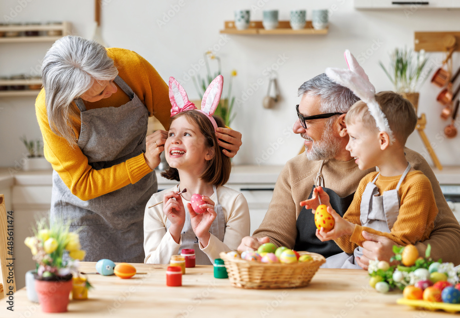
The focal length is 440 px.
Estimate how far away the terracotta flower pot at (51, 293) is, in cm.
94.1
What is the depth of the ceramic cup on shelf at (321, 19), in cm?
310.5
